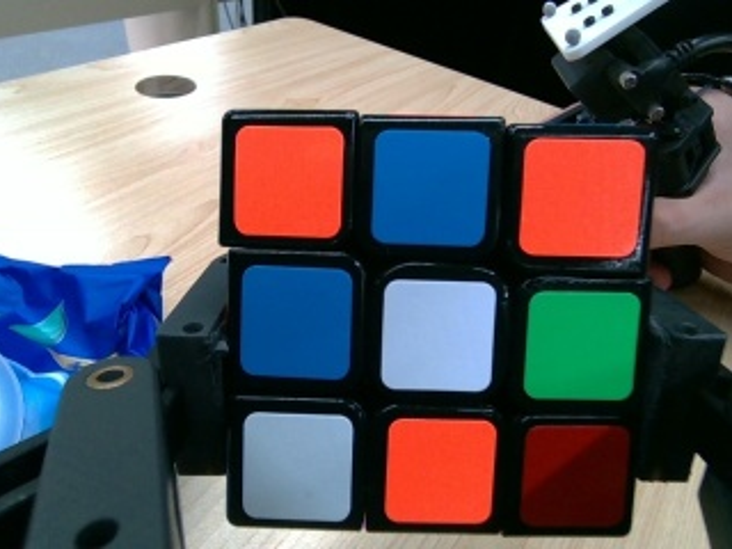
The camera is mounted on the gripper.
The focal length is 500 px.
Checking the point at 120,37 against the point at 600,360, the farther from the camera turns out to be the point at 120,37.
In this image, the depth of the point at 502,296 is roughly 7.1 centimeters.
The depth gap between the point at 470,264 and the farther point at 591,113 is 16.4 centimeters.
From the look of it, the point at 184,344 is 7.2 centimeters from the camera.
